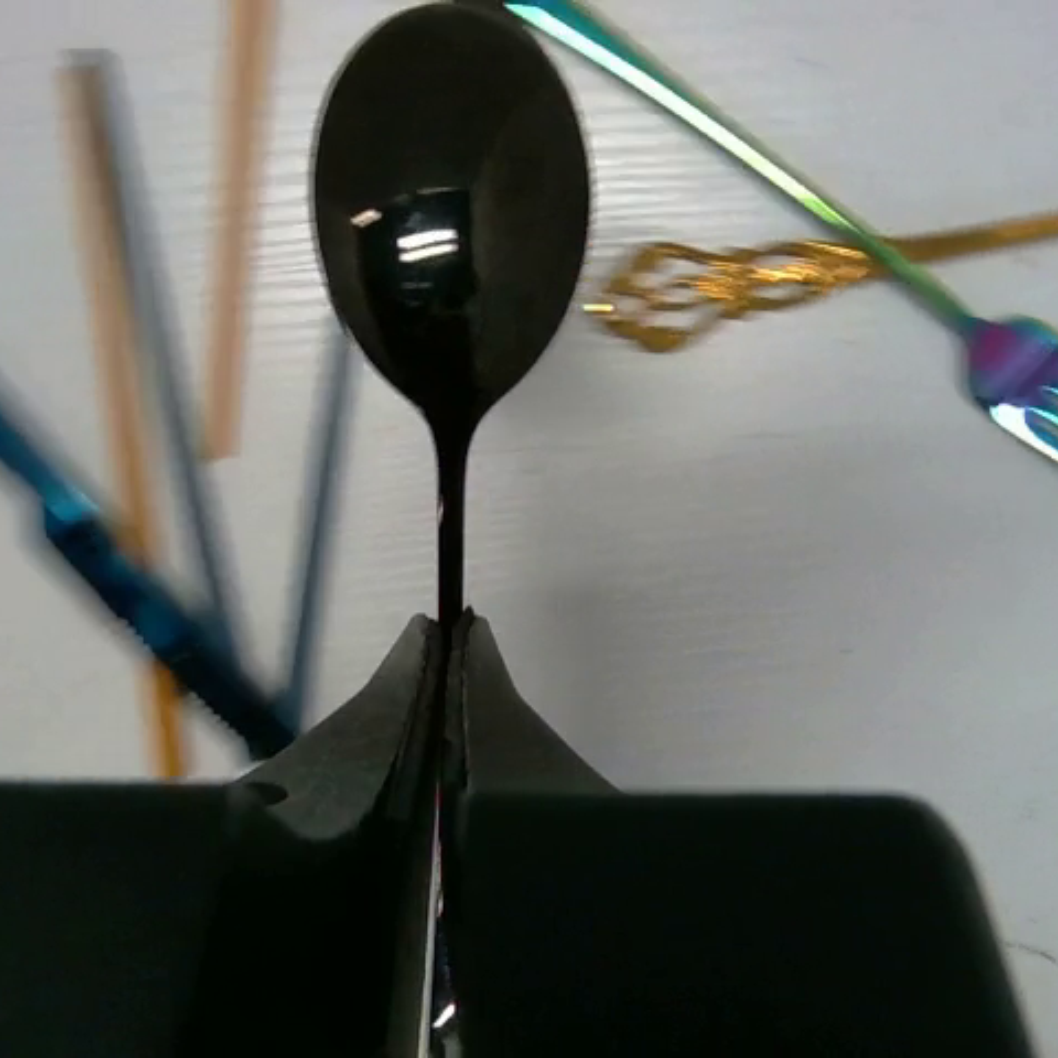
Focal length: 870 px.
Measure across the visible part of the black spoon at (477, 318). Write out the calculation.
Actual span ≈ 3.3 cm
Edges: (342, 318), (560, 318)
Span in the image = 560 - 342 = 218 px
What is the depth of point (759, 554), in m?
0.219
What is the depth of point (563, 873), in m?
0.032
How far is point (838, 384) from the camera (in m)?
0.209
